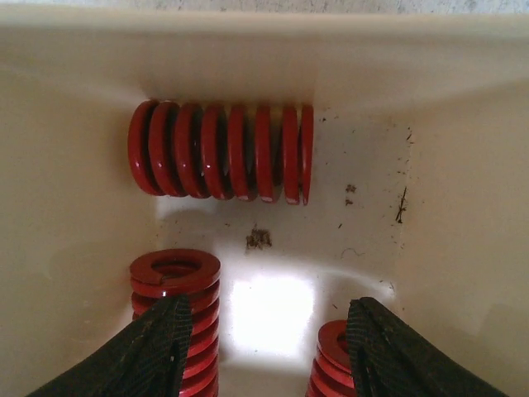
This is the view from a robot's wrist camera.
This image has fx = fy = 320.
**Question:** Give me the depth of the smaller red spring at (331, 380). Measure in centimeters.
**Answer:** 10.0 centimeters

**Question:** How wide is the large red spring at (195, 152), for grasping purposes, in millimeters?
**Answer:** 27 millimeters

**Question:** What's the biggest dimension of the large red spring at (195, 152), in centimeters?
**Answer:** 5.1 centimeters

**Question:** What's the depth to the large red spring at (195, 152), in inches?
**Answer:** 3.6 inches

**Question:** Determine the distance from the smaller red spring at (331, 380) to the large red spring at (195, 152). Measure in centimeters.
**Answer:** 8.1 centimeters

